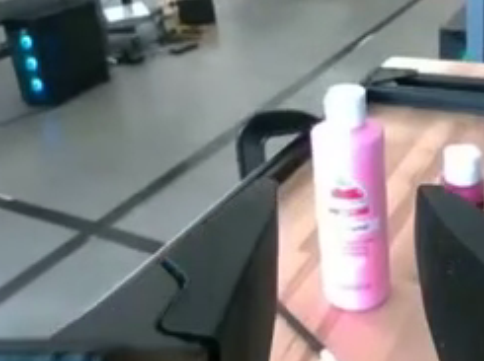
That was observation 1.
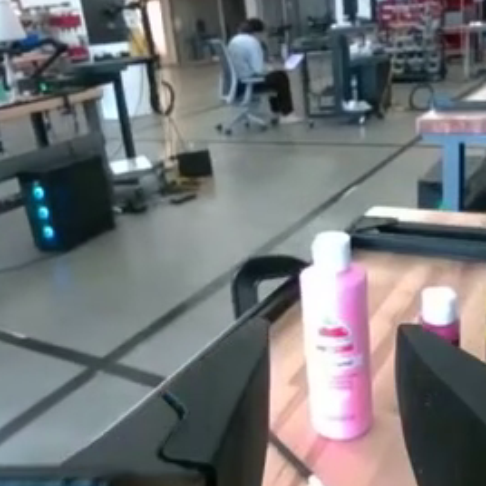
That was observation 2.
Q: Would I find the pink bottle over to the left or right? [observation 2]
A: right
